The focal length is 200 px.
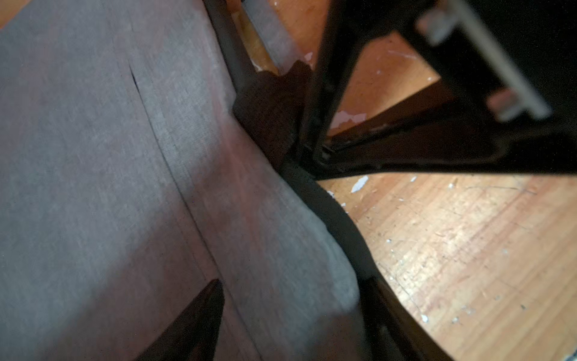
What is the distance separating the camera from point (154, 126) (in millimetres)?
133

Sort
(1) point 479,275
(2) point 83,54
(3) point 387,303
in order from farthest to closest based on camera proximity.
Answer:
(2) point 83,54 > (1) point 479,275 > (3) point 387,303

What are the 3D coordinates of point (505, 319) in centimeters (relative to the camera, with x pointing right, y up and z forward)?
(12.6, -7.9, 11.8)

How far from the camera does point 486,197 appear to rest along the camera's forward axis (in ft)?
0.421

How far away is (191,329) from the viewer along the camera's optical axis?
0.225ft

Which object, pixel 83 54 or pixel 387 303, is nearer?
pixel 387 303

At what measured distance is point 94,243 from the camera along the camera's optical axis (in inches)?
5.07

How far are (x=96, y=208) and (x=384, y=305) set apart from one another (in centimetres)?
17.3

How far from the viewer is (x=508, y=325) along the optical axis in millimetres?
118

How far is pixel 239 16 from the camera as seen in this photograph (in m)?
0.172

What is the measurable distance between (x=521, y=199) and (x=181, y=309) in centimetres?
22.4

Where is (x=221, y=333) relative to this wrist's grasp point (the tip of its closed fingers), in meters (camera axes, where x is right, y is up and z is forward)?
(-0.044, -0.042, 0.031)

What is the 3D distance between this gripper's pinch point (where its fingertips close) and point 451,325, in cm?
10.7

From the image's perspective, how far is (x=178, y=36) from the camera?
0.475ft

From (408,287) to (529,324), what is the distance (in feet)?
0.212

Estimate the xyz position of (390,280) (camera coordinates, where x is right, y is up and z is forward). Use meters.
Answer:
(0.065, -0.064, 0.132)

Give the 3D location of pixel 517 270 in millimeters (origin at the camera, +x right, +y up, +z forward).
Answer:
(135, -53, 120)

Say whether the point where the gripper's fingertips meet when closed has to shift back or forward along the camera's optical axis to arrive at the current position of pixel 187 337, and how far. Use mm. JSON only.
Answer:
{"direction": "back", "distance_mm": 29}

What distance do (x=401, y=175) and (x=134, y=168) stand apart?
7.00 inches

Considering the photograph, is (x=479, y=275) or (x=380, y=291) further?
(x=479, y=275)

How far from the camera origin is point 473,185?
0.429 ft

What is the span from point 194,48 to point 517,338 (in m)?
0.264

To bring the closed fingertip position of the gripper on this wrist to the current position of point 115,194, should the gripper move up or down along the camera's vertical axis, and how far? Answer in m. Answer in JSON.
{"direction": "up", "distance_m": 0.039}

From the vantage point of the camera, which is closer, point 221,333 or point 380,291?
point 380,291

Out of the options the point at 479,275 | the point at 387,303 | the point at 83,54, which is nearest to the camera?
the point at 387,303

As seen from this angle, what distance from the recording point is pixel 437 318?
124 mm

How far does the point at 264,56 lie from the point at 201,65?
52 mm
